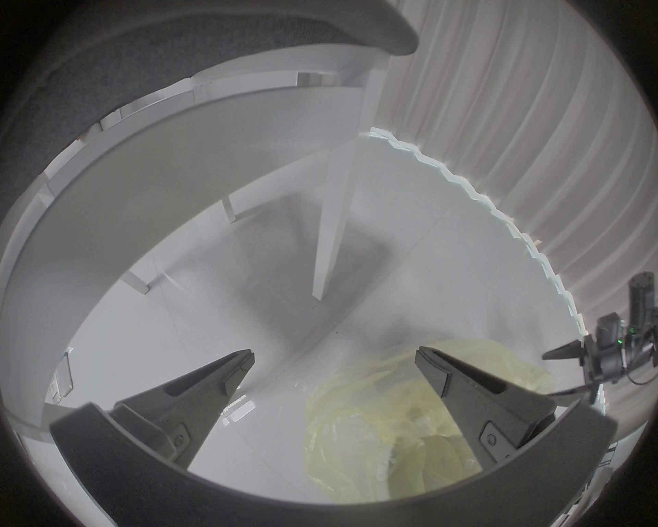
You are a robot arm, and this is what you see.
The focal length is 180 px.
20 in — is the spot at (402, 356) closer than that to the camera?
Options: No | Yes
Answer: Yes
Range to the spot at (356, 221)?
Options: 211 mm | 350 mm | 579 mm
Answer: 579 mm
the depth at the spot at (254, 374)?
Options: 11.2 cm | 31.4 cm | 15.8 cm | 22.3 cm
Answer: 31.4 cm
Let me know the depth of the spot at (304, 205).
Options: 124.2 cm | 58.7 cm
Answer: 58.7 cm
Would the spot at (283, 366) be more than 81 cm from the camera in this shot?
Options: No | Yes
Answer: No
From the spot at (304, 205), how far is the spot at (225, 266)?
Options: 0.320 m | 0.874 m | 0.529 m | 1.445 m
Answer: 0.320 m
